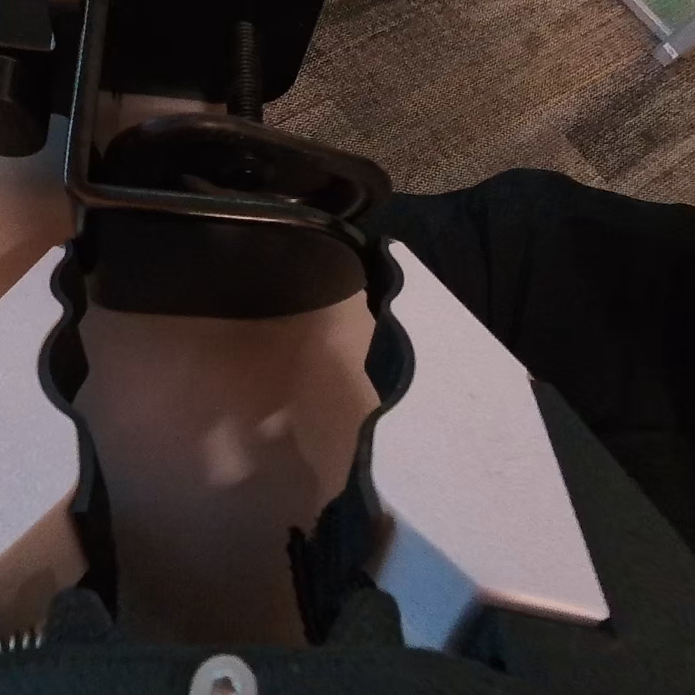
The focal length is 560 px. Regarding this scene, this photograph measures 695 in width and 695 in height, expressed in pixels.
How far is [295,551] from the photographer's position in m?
0.15

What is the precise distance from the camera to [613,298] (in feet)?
1.39

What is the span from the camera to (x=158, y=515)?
14.3 cm

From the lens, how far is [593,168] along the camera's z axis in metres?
1.33

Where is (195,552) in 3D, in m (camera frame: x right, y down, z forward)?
(-0.041, 0.053, 0.144)

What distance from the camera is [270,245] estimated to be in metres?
0.12

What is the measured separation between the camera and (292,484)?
158 millimetres

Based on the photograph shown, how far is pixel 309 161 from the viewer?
13.0 centimetres

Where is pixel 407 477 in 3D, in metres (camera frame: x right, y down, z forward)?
(0.006, 0.017, 0.078)

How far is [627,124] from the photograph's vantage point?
140.2 centimetres

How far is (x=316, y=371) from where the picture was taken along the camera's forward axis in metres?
0.17

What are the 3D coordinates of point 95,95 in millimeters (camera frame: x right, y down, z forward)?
(-53, -53, 105)
